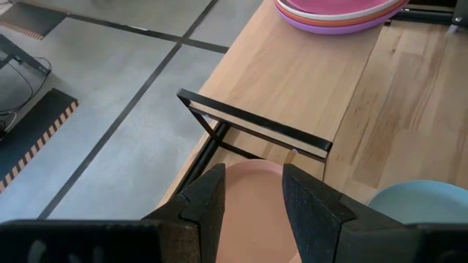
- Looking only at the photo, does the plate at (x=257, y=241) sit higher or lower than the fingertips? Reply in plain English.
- The plate at (x=257, y=241) is lower in the photo.
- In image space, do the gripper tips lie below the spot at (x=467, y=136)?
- Yes.
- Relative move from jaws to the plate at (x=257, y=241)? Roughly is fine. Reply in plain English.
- Looks like 24 mm right, 228 mm down and 191 mm forward.
